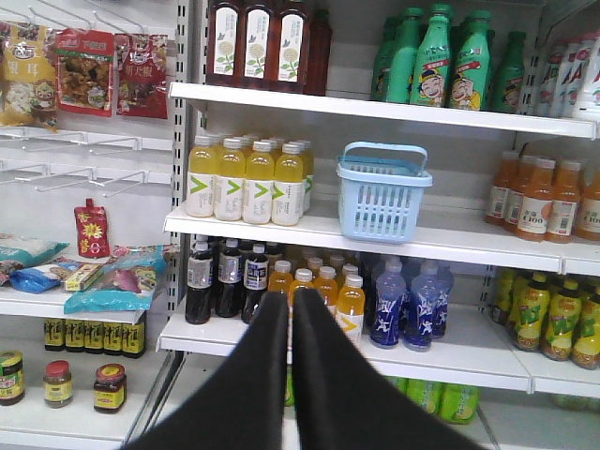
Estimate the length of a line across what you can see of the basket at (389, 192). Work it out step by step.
Actual size ≈ 16.9 cm
Endpoints: (341, 189), (423, 195)
Size in pixels = √((423 − 341)² + (195 − 189)²) = 82 px
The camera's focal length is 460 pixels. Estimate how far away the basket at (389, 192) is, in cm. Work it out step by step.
Depth = focal length × actual size ÷ size in pixels = 460 × 16.9 ÷ 82 = 94.8 cm
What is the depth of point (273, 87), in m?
1.00
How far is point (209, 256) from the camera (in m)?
1.15
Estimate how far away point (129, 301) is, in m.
1.06
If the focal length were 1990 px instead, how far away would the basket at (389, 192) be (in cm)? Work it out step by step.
Depth = focal length × actual size ÷ size in pixels = 1990 × 16.9 ÷ 82 = 410.1 cm
